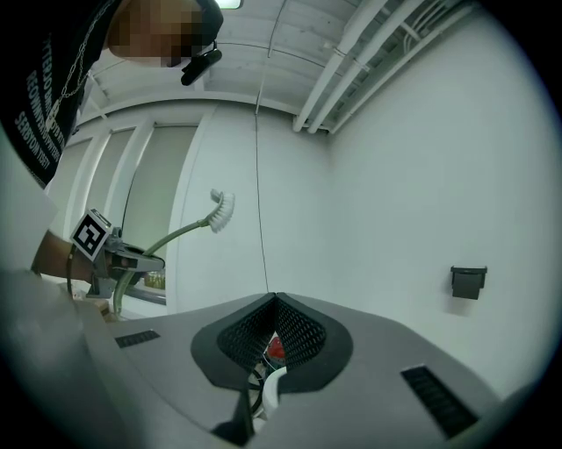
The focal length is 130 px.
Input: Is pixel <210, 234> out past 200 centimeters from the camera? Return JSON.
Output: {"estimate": false}
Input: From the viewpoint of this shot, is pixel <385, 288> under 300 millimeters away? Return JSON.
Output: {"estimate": false}
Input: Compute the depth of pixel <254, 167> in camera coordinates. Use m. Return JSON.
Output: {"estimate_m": 1.193}
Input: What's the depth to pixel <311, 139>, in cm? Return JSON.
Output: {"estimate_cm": 146.6}
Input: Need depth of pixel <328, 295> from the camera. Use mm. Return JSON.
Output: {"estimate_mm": 1239}
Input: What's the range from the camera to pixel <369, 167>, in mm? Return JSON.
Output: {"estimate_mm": 972}
